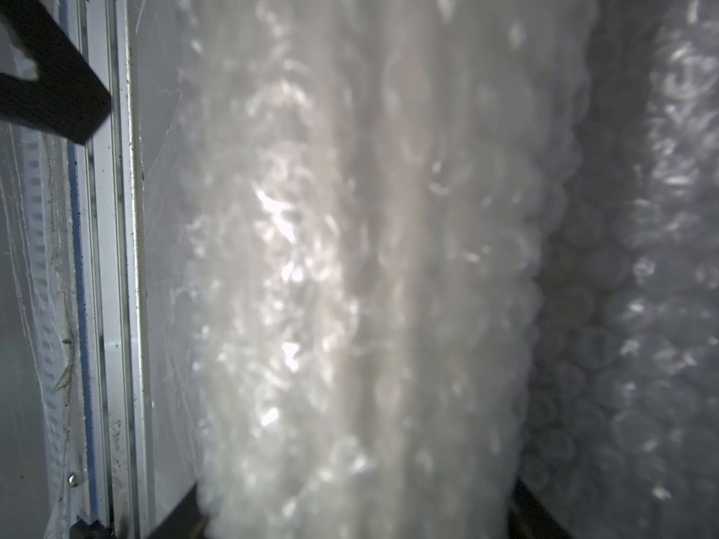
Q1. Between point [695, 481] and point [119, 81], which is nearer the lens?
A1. Point [695, 481]

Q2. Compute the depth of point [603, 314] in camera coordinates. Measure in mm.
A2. Approximately 82 millimetres

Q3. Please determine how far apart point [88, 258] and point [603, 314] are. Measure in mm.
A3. Approximately 264 millimetres

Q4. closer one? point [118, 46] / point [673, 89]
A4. Point [673, 89]

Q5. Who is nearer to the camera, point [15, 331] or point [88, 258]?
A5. Point [88, 258]

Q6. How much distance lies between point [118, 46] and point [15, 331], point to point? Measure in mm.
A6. Approximately 243 millimetres

